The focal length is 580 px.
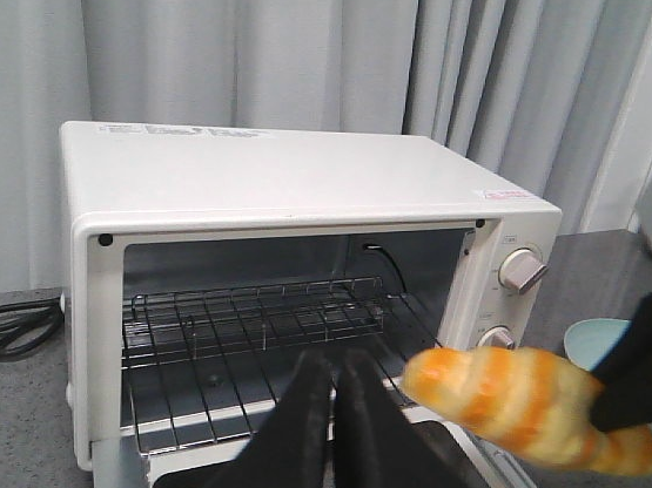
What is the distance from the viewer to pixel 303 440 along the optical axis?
0.262 ft

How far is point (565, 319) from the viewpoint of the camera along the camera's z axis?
0.702m

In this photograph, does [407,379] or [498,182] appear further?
[498,182]

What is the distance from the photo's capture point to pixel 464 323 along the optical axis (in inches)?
18.80

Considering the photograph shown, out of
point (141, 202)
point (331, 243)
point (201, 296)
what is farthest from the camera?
point (331, 243)

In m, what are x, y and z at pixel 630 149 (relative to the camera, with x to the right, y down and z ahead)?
(0.521, -0.162, 0.987)

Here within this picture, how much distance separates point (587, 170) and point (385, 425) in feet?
3.259

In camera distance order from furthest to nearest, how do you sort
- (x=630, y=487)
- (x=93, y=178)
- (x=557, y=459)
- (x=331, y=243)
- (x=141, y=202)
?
1. (x=331, y=243)
2. (x=630, y=487)
3. (x=93, y=178)
4. (x=141, y=202)
5. (x=557, y=459)

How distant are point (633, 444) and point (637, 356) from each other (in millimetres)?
43

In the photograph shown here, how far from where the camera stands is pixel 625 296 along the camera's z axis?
778 mm

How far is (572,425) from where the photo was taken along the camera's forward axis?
0.281 m

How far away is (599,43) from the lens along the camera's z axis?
0.861 metres

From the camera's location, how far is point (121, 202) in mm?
343

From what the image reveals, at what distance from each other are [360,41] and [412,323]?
1.126 feet

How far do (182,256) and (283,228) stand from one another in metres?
0.239

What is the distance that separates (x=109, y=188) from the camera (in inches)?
14.23

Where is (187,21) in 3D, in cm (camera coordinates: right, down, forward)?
(-14.0, -22.4, 58.4)

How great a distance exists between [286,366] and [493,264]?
0.651 feet

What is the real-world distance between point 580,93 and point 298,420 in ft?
3.060

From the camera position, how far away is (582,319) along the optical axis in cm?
70.7

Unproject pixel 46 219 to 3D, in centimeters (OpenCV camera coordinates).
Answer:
(-27.8, -2.4, 58.5)

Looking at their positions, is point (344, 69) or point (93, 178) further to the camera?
point (344, 69)

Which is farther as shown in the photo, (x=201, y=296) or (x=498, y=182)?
(x=201, y=296)
